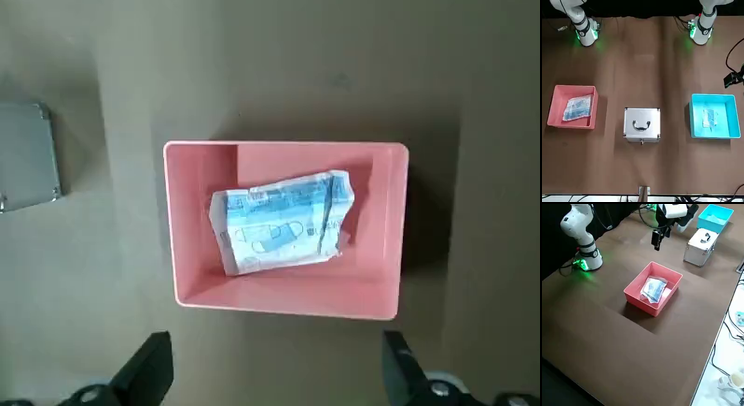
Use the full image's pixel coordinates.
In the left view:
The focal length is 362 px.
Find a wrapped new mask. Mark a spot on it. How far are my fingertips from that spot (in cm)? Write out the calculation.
Where the fingertips would meet: pixel (279, 334), depth ≈ 15.6 cm
Wrapped new mask: pixel (285, 222), depth ≈ 57.0 cm
Forward = object depth − fingertip depth = 57.0 − 15.6 = 41.4 cm
Right of the fingertips ≈ -1.5 cm
Down from the fingertips ≈ -3.0 cm
Straight-line distance = √(forward² + right² + down²) = √(41.4² + (-1.5)² + (-3.0)²) = 41.5 cm
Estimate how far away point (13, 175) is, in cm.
55.8
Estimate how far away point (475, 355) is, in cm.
59.7
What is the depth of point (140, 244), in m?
0.637
